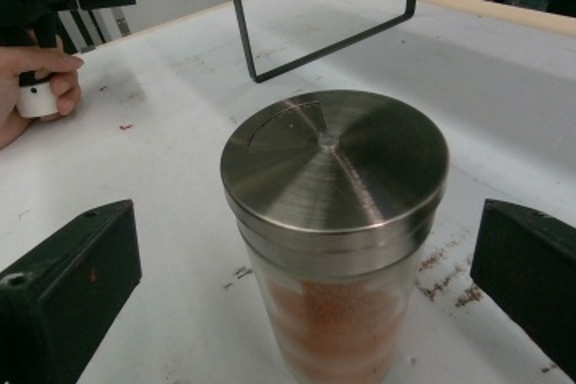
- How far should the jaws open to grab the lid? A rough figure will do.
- 42 mm wide.
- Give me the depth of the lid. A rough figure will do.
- Approximately 72 mm.
